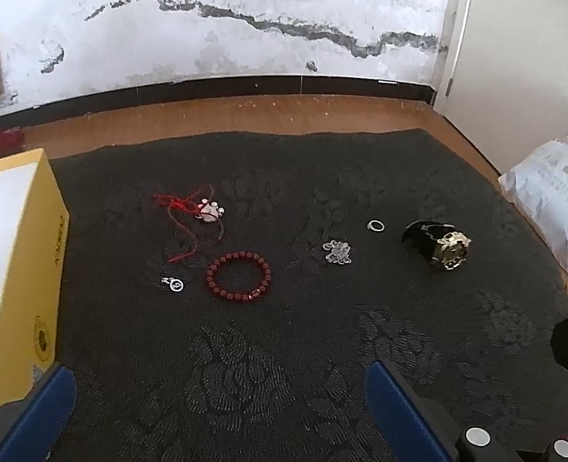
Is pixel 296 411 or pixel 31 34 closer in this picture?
pixel 296 411

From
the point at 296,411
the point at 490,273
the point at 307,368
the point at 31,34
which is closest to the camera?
the point at 296,411

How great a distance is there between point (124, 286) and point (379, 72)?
71.45 inches

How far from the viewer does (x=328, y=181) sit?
1.622 ft

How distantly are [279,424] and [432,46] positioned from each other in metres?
2.04

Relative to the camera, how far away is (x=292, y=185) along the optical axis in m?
0.48

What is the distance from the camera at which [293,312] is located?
13.48 inches

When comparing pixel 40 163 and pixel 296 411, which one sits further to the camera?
pixel 40 163

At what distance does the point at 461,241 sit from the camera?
1.257 feet

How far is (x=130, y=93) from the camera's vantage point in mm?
1477

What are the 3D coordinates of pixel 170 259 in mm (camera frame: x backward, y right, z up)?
(-369, -122, -30)

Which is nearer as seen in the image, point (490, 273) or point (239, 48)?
point (490, 273)

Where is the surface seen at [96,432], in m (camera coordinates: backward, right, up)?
(-0.230, -0.150, -0.167)

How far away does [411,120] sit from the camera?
5.608 feet

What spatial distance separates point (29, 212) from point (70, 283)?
0.10 metres

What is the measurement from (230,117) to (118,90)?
21.57 inches

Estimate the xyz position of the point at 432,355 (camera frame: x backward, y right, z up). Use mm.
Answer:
(-325, 156, -120)

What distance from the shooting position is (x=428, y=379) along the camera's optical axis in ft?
1.00

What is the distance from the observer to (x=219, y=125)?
144.2 cm

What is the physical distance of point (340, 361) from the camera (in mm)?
310

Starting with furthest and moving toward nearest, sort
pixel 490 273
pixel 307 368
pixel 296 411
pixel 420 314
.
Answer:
pixel 490 273, pixel 420 314, pixel 307 368, pixel 296 411

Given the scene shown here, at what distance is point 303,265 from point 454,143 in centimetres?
158.4

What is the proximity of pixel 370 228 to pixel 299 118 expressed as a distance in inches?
47.73
